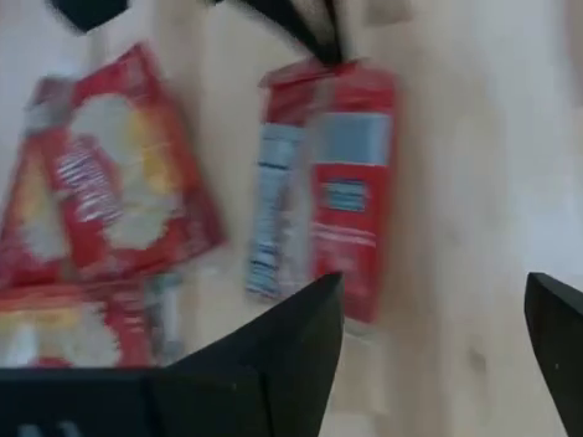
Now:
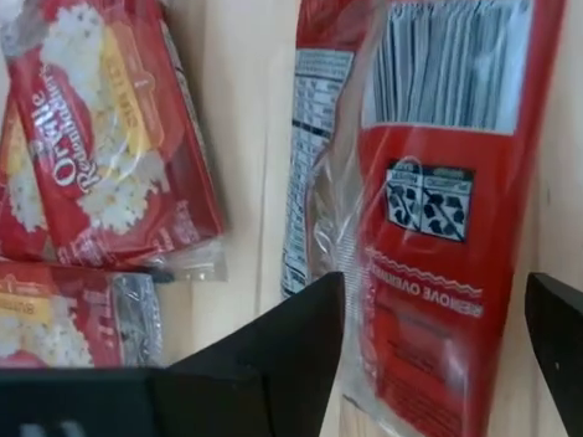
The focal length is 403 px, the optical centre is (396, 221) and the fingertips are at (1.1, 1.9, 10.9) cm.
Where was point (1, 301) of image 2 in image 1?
[23, 316]
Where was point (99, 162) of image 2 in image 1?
[124, 200]
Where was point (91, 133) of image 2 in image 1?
[116, 181]
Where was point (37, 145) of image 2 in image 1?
[62, 193]
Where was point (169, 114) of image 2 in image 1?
[185, 165]
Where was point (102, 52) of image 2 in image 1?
[129, 126]
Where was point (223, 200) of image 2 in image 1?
[219, 219]
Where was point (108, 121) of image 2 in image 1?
[133, 171]
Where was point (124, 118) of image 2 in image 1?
[148, 169]
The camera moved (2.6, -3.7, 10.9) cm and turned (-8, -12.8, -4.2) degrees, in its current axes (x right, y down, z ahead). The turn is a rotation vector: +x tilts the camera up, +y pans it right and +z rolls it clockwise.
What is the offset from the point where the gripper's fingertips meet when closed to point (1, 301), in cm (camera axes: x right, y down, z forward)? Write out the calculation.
In image 1: (23, 316)
Lens distortion: small
With the camera's turn undone = (23, 316) rotated by (8, 12.8, 4.2) degrees = (165, 228)
Disparity in x = 165 - 1 = 164 px
Pixels from centre = 165 - 396 = -231 px
Depth = (focal length * move right - pixels from centre * move ahead) / disparity = (403 * 2.6 - (-231) * 10.9) / 164 = (1047.8 - (-2517.9)) / 164 = 3565.7 / 164 = 21.7 cm
Right of the camera ~ -21.5 cm
Down from the camera ~ 4.4 cm
Offset = (right, down, depth) - fingertips = (-21.5, 4.4, 21.7) - (1.1, 1.9, 10.9) = (-22.6, 2.5, 10.8) cm
Between the fingers? no
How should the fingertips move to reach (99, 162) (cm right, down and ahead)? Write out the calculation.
In image 1: (124, 200)
Lens distortion: small
With the camera's turn undone = (124, 200) rotated by (8, 12.8, 4.2) degrees = (240, 133)
Disparity in x = 240 - 99 = 141 px
Pixels from centre = 240 - 396 = -156 px
Depth = (focal length * move right - pixels from centre * move ahead) / disparity = (403 * 2.6 - (-156) * 10.9) / 141 = (1047.8 - (-1700.4)) / 141 = 2748.2 / 141 = 19.5 cm
Right of the camera ~ -14.6 cm
Down from the camera ~ -2.9 cm
Offset = (right, down, depth) - fingertips = (-14.6, -2.9, 19.5) - (1.1, 1.9, 10.9) = (-15.7, -4.8, 8.6) cm
Between the fingers? no
